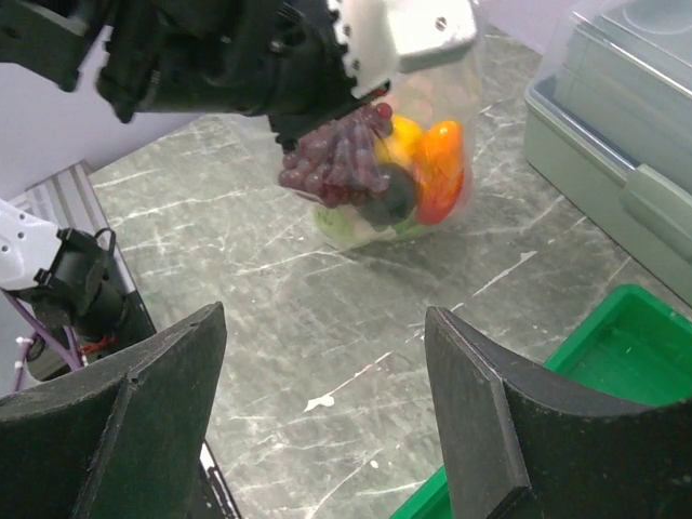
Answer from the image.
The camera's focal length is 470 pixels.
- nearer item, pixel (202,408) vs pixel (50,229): pixel (202,408)
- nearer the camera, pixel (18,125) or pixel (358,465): pixel (358,465)
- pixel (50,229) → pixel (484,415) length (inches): 19
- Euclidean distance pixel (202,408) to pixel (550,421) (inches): 4
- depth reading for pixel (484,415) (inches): 3
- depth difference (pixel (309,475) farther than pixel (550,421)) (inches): 16
